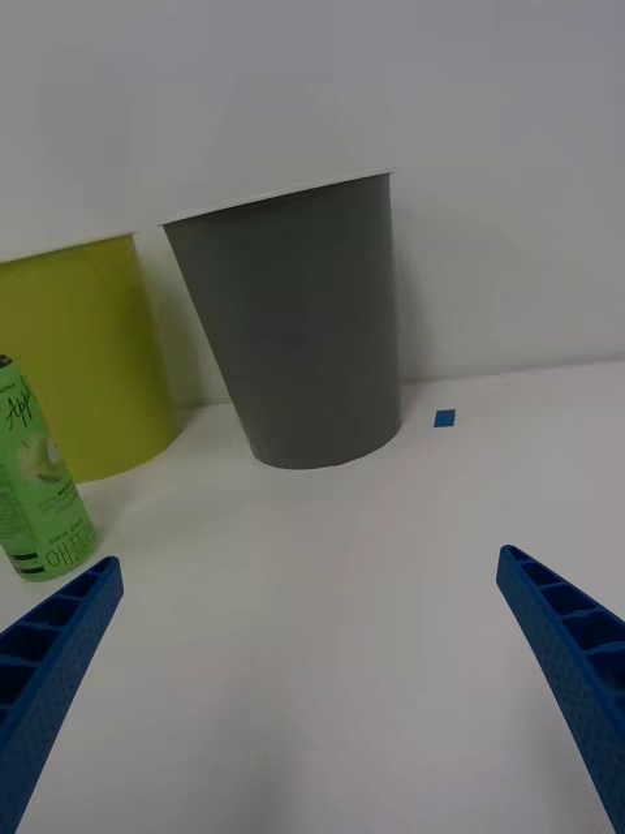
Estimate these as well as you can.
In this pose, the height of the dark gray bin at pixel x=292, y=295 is 22.1 cm.
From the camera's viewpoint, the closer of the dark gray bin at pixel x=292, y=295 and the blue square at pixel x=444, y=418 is the dark gray bin.
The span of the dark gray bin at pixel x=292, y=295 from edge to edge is 16.2 cm.
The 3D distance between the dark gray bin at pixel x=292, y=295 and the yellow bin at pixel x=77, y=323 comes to 21.8 cm.
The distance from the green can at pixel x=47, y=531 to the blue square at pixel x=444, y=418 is 35.8 cm.
